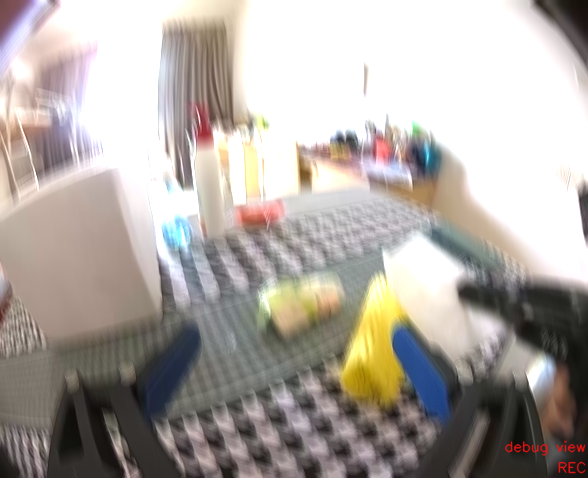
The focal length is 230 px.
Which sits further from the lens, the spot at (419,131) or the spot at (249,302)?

spot at (419,131)

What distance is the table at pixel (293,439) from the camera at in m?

0.112

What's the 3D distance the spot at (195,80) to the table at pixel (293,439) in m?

3.854

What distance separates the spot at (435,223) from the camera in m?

0.437

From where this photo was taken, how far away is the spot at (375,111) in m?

1.192

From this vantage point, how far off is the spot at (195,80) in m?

2.637

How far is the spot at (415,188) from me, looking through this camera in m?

0.888

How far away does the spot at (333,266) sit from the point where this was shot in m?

0.290

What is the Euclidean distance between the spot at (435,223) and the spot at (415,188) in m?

0.531

